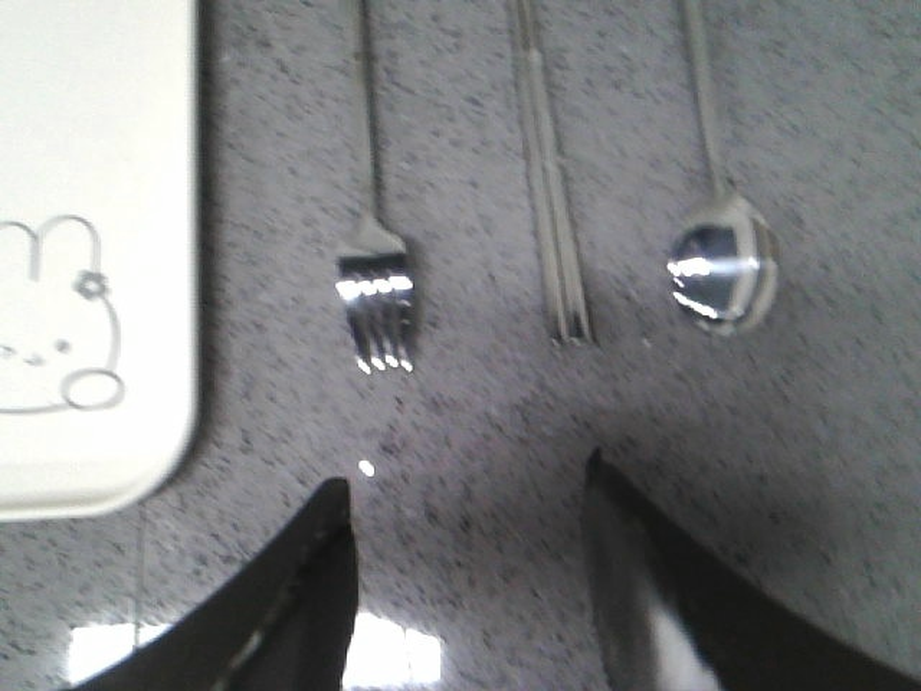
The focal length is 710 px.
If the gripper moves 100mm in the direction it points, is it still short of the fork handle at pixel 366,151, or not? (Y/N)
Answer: Y
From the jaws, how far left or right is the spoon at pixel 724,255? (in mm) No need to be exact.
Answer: Should be 93mm to the right.
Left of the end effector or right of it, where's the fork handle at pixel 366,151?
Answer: It's left for the fork handle at pixel 366,151.
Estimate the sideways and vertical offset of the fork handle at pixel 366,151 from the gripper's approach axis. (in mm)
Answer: You'd move 38mm to the left and 39mm up.
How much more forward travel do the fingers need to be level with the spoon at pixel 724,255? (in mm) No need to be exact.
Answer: It's 152mm.
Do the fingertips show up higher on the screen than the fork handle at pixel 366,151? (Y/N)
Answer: N.
